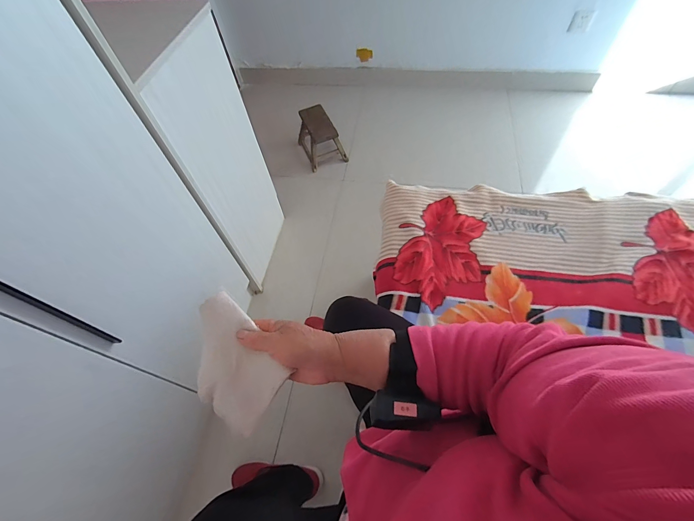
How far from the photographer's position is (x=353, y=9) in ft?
5.472

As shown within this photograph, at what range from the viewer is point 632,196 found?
0.821m

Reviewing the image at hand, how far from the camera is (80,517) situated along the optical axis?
0.674m

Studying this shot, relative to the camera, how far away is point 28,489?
59.2 cm

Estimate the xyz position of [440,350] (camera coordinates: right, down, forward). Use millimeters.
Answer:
(99, 95, 340)

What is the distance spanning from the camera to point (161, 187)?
68.3 centimetres

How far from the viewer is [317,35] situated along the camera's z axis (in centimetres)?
180.3

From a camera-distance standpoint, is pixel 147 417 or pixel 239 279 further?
pixel 239 279

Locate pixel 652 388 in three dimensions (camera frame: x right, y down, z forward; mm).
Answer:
(165, 69, 174)

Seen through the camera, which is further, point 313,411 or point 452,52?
point 452,52

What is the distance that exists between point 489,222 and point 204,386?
28.58 inches

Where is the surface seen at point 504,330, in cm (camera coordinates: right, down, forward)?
(16.7, 7.4, 34.3)

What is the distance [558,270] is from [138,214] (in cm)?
90.7

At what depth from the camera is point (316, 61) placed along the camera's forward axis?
1.929 metres

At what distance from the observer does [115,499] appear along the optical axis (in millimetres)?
751

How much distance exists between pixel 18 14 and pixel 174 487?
1.052 metres

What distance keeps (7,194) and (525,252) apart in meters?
0.938

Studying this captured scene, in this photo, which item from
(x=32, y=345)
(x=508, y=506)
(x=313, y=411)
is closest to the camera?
(x=508, y=506)

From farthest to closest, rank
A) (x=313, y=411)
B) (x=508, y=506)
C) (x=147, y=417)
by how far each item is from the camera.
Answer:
(x=313, y=411) > (x=147, y=417) > (x=508, y=506)

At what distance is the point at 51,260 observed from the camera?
477mm

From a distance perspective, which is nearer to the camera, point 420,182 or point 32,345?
point 32,345

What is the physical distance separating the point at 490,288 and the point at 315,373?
0.502 meters

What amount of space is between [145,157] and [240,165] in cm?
37.9
